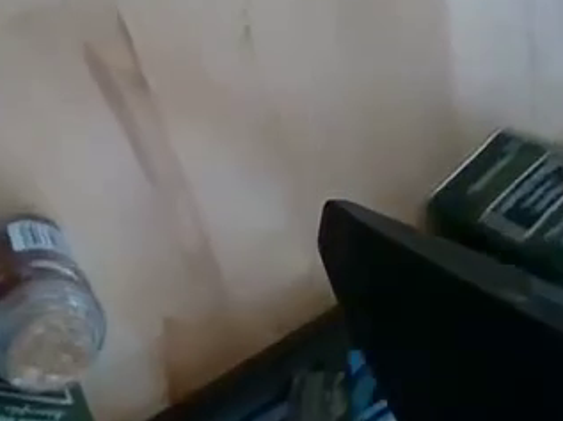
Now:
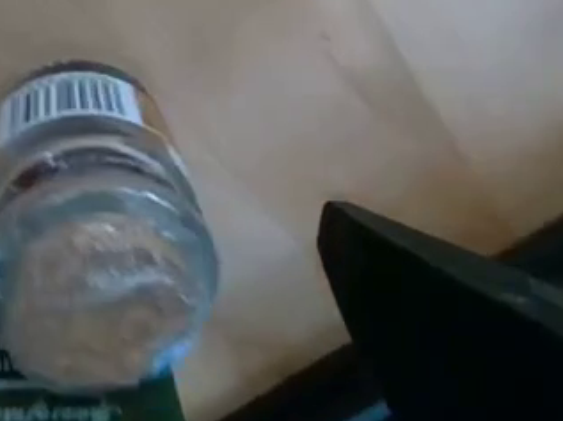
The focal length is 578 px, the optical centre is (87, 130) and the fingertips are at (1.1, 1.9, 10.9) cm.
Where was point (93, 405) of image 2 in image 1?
[52, 409]
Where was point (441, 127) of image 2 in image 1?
[221, 281]
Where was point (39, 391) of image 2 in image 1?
[26, 400]
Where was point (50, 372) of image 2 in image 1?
[29, 381]
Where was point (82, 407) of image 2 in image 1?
[47, 409]
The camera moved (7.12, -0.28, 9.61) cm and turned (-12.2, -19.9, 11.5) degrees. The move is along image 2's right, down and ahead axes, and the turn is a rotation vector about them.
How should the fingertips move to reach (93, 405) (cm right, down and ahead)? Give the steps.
Same point in image 1: (52, 409)
Lens distortion: small
Corrected for the turn = (52, 409) rotated by (12.2, 19.9, -11.5) degrees = (296, 261)
Shift in x = 296 - 93 = 203 px
Pixels from centre = 296 - 87 = 209 px
Depth = (focal length × move right - pixels from centre × move ahead) / shift = (578 × 7.12 - 209 × 9.61) / 203 = (4115.36 - 2008.49) / 203 = 2106.87 / 203 = 10.4 cm
Right of the camera = (x - centre x) × depth / focal length = (93 - 87) × 10.4 / 578 = 0.1 cm
Down from the camera = (y - centre y) × depth / focal length = (405 - 130) × 10.4 / 578 = 4.9 cm
From the fingertips = (right, down, depth) - fingertips = (0.1, 4.9, 10.4) - (1.1, 1.9, 10.9) = (-1.0, 3.0, -0.5) cm
Between the fingers? no
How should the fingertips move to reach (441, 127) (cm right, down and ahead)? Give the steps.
Same point in image 1: (221, 281)
Lens distortion: small, but the shift is too small to rely on once the turn is undone
Depth ≈ 14.1 cm
Right of the camera = (x - centre x) × depth / focal length = (441 - 87) × 14.1 / 578 = 8.6 cm
Down from the camera = (y - centre y) × depth / focal length = (127 - 130) × 14.1 / 578 = -0.1 cm
From the fingertips = (right, down, depth) - fingertips = (8.6, -0.1, 14.1) - (1.1, 1.9, 10.9) = (7.5, -2.0, 3.2) cm
Between the fingers? no
